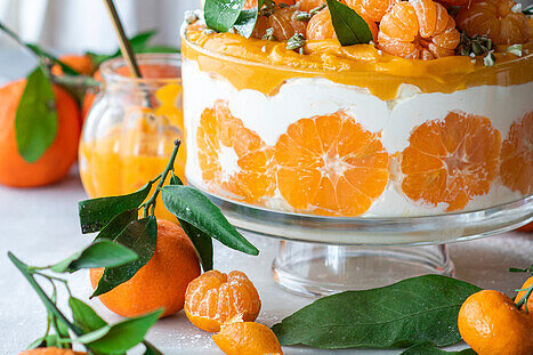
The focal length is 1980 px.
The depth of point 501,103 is 1016 mm.
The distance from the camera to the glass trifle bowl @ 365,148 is 996 mm.
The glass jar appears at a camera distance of 1198 mm.
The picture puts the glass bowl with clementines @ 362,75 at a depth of 988 mm.
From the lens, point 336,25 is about 993 mm away.
